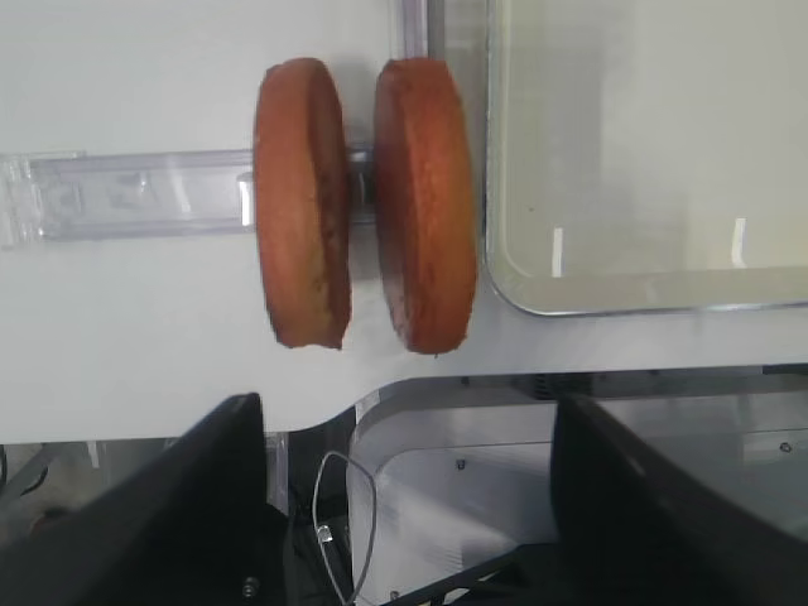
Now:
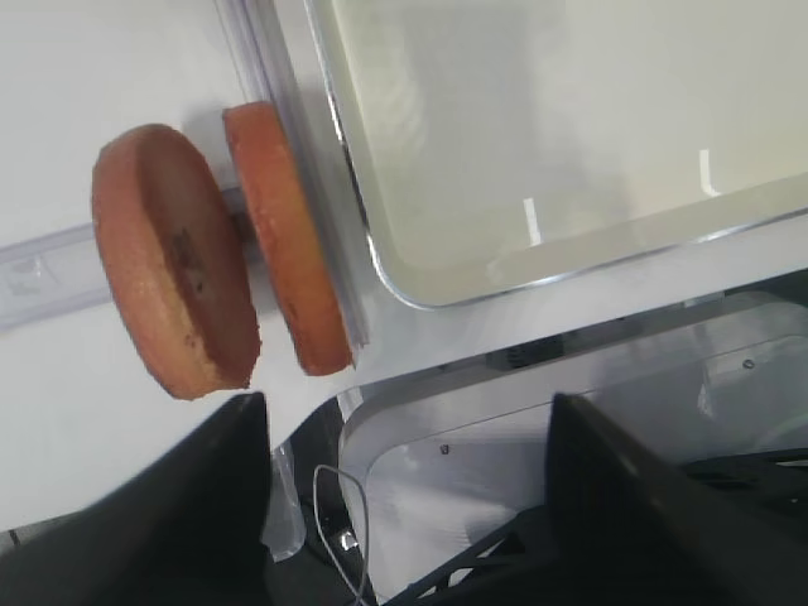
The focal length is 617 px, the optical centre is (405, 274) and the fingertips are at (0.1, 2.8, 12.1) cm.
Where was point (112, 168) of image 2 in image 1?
[282, 90]
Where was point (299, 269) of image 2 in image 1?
[449, 233]
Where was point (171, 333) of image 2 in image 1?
[302, 272]
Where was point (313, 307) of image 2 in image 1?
[452, 277]
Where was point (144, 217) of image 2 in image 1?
[305, 147]
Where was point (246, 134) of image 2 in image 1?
[422, 85]
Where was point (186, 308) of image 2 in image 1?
[322, 250]
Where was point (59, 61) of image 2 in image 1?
out of view
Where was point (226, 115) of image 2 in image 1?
[396, 65]
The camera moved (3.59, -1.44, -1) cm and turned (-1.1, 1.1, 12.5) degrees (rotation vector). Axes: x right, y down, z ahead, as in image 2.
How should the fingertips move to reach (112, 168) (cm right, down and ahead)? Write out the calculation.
In image 1: (282, 90)
Lens distortion: small
With the camera's turn undone = (282, 90) rotated by (1.1, -1.1, -12.5) degrees = (230, 109)
Shift in x = 230 - 112 = 118 px
Pixels from centre = 230 - 405 = -175 px
Depth = (focal length * move right - pixels from centre * move ahead) / shift = (617 * 3.59 - (-175) * (-1)) / 118 = (2215.03 - 175) / 118 = 2040.03 / 118 = 17.3 cm
Right of the camera = (x - centre x) * depth / focal length = (112 - 405) * 17.3 / 617 = -8.2 cm
Down from the camera = (y - centre y) * depth / focal length = (168 - 274) * 17.3 / 617 = -3.0 cm
Offset = (right, down, depth) - fingertips = (-8.2, -3.0, 17.3) - (0.1, 2.8, 12.1) = (-8.3, -5.8, 5.2) cm
Would closing now pinch that exact spot? no
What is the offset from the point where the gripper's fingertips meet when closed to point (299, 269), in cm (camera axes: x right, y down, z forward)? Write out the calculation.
In image 1: (449, 233)
Lens distortion: small
With the camera's turn undone = (449, 233) rotated by (1.1, -1.1, -12.5) degrees = (426, 214)
Shift in x = 426 - 299 = 127 px
Pixels from centre = 426 - 405 = 21 px
Depth = (focal length * move right - pixels from centre * move ahead) / shift = (617 * 3.59 - 21 * (-1)) / 127 = (2215.03 - (-21)) / 127 = 2236.03 / 127 = 17.6 cm
Right of the camera = (x - centre x) * depth / focal length = (299 - 405) * 17.6 / 617 = -3.0 cm
Down from the camera = (y - centre y) * depth / focal length = (269 - 274) * 17.6 / 617 = -0.1 cm
Offset = (right, down, depth) - fingertips = (-3.0, -0.1, 17.6) - (0.1, 2.8, 12.1) = (-3.1, -2.9, 5.5) cm
Would closing now pinch that exact spot? no
